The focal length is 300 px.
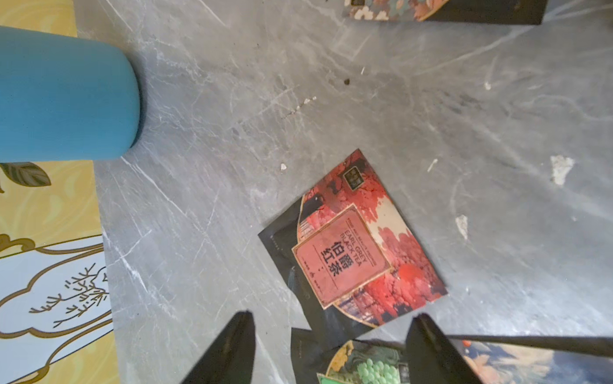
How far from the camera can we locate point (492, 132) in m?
0.119

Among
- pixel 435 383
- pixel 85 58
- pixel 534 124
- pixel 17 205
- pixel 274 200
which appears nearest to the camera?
pixel 435 383

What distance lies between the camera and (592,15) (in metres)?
0.094

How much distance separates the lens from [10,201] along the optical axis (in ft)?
1.135

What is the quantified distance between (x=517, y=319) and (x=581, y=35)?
0.109m

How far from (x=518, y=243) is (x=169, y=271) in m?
0.273

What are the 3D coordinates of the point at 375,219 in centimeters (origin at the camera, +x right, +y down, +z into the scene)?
(3.8, 1.3, 15.7)

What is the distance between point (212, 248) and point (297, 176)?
10.3 centimetres

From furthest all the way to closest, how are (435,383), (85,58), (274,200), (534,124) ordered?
(85,58) > (274,200) > (534,124) > (435,383)

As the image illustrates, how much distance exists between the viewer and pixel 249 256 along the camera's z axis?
0.716 ft

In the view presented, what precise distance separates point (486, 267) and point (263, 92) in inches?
6.02

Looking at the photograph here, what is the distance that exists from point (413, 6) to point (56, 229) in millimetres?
445

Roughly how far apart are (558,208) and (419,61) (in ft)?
0.266

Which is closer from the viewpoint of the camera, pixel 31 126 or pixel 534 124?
pixel 534 124

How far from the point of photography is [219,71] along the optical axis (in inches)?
8.20

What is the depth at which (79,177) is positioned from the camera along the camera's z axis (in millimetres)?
391

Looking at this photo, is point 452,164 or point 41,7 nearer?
point 452,164

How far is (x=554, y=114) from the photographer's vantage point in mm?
106

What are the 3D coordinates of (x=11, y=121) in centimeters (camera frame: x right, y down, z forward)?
(-19.6, -4.5, 20.7)

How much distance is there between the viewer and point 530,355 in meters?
0.124

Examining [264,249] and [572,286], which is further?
[264,249]

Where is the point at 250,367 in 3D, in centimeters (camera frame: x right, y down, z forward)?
(-1.8, 5.4, 10.6)

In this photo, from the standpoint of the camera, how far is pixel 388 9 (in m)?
0.132
